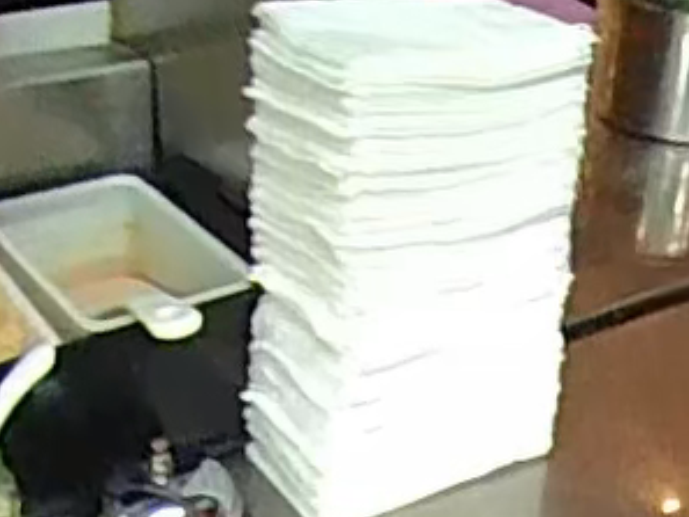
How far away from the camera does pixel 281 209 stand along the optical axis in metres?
0.592

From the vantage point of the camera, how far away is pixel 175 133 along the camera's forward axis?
73.3 centimetres

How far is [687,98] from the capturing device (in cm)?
100.8

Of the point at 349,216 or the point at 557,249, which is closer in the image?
the point at 349,216

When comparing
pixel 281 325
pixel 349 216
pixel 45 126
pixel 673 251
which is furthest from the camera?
pixel 673 251

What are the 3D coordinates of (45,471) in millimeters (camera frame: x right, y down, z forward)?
(-140, 100, 646)

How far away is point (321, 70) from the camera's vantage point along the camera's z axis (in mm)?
536

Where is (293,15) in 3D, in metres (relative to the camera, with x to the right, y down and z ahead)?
(-0.021, -0.101, 0.562)

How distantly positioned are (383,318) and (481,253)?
2.16 inches

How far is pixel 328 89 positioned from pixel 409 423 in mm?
170

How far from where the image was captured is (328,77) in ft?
1.747

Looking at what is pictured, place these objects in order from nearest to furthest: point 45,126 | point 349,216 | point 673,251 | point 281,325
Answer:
point 349,216, point 281,325, point 45,126, point 673,251

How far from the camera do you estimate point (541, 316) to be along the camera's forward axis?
2.109ft

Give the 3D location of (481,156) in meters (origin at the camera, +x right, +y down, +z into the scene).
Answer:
(0.058, -0.043, 0.576)

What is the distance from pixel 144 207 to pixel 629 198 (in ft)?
1.396

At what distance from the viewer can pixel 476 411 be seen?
639 mm

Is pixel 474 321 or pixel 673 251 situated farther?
pixel 673 251

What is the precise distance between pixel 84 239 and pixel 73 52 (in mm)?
101

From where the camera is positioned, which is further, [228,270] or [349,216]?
[228,270]

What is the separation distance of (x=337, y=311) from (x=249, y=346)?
0.078 meters

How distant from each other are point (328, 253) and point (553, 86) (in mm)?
123

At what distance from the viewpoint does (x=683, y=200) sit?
102.3 cm

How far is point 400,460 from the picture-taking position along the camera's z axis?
62.4 cm
